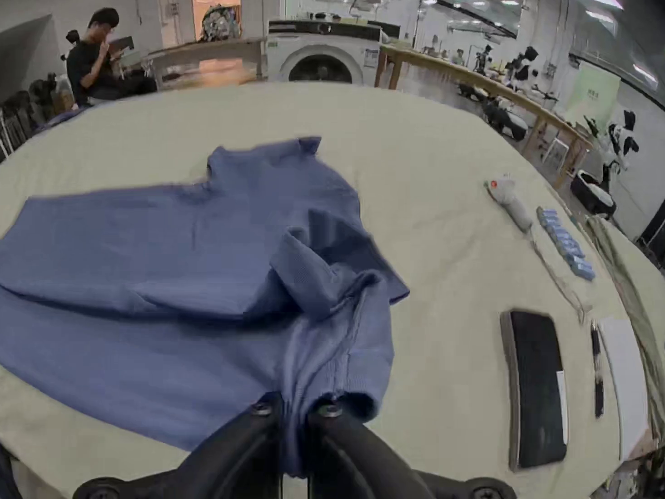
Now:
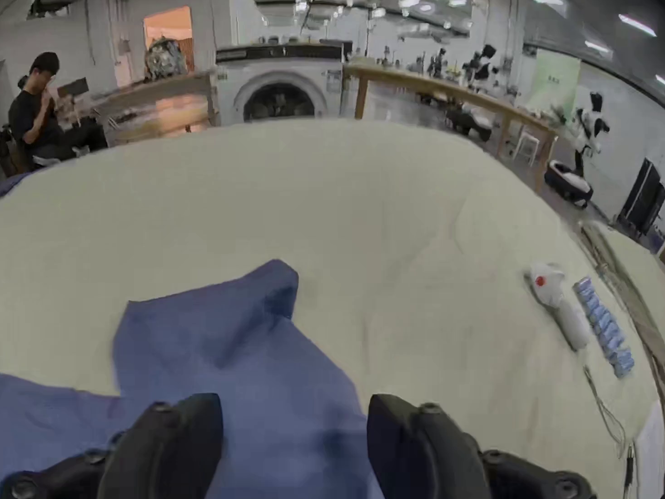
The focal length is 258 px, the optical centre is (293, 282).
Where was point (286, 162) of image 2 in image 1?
[322, 104]
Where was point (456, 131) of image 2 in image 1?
[490, 124]
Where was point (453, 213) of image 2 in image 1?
[436, 143]
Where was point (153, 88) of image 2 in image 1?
[205, 49]
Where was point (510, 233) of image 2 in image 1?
[482, 163]
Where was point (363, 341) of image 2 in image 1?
[356, 173]
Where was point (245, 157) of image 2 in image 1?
[292, 99]
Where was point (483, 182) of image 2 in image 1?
[474, 138]
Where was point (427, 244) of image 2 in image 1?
[409, 150]
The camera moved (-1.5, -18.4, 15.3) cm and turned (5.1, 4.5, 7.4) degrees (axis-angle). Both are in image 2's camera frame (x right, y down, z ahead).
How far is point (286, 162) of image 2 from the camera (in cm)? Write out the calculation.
Same point in image 1: (322, 104)
Lens distortion: too large to triangulate
Estimated depth ≈ 44.1 cm
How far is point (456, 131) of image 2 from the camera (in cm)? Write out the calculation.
Same point in image 1: (490, 124)
Lens distortion: too large to triangulate
Estimated depth ≈ 285.1 cm
